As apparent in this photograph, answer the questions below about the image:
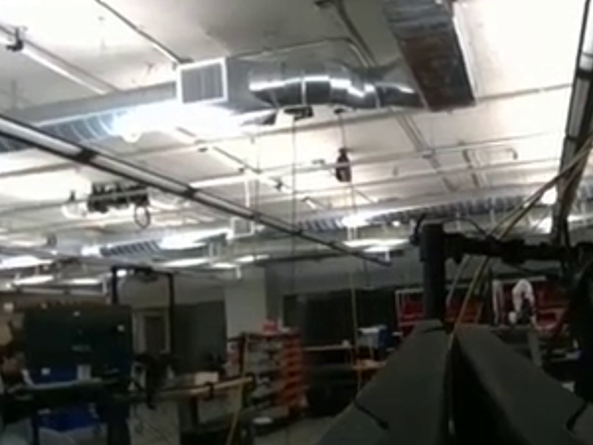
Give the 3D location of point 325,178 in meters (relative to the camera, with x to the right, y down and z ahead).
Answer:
(0.276, -0.387, 5.767)

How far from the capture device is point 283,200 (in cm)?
587.7

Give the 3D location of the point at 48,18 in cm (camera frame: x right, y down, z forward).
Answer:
(-131.9, -110.0, 370.4)

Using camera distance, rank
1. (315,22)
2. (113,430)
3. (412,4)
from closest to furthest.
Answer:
(412,4), (315,22), (113,430)

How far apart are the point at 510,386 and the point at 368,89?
3.737 metres

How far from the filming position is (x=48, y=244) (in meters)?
6.070

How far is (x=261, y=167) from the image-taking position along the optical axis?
573.4 cm

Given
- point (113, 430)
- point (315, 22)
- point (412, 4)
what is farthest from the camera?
point (113, 430)

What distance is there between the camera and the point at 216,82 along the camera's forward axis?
3.726 metres

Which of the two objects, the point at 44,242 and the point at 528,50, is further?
the point at 44,242

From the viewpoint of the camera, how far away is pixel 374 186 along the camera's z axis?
5.732 meters

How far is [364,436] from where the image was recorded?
65 mm

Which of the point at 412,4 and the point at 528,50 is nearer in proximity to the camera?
the point at 412,4

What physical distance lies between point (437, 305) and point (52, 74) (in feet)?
11.826

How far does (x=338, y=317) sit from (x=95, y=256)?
7.223ft

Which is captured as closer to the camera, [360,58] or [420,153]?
[360,58]

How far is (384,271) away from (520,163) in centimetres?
154.0

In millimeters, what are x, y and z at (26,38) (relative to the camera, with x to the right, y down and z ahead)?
(-1499, -1037, 3883)

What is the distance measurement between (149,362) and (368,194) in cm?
231.6

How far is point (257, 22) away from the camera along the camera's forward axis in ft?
12.252

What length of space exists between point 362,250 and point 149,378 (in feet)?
6.671

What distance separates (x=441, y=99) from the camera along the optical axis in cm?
368.7

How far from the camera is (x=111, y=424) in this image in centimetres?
485.8
